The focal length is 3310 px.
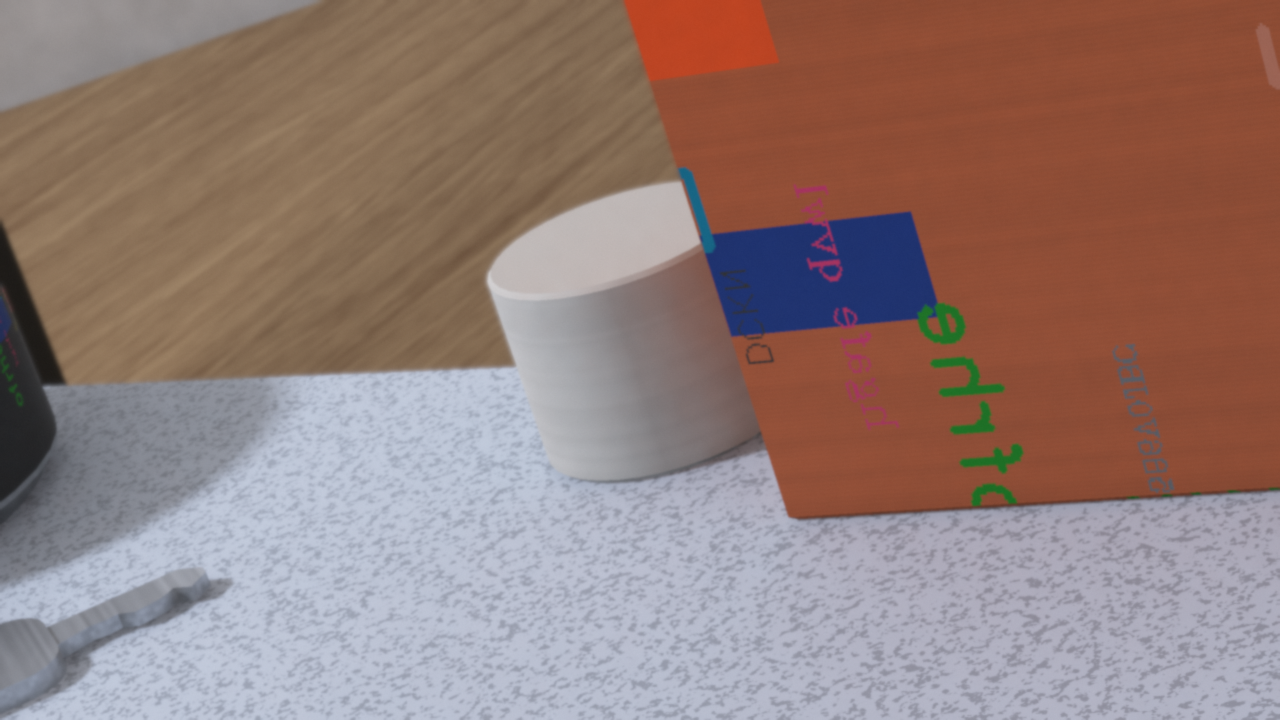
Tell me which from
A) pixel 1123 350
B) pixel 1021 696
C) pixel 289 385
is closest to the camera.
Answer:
pixel 1021 696

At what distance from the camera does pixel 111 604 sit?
18.57 inches

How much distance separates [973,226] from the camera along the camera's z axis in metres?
0.401

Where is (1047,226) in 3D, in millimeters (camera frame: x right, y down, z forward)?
(49, -16, 396)

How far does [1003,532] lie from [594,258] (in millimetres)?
80

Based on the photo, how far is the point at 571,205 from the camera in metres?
2.895

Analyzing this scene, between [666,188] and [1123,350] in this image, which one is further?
[666,188]

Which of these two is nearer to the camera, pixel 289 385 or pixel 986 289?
pixel 986 289

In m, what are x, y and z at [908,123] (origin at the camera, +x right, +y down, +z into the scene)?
(0.032, -0.028, 0.398)

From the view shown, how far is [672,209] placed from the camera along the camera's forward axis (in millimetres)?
470

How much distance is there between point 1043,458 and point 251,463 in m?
0.151

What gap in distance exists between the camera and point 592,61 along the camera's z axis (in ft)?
10.822

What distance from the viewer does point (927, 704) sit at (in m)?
0.377

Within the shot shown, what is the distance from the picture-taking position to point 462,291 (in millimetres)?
2771

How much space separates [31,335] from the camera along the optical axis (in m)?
2.050

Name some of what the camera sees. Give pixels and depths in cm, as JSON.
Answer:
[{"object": "cylinder", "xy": [622, 339], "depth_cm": 45.3}]

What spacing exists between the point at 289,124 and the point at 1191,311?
10.089 ft
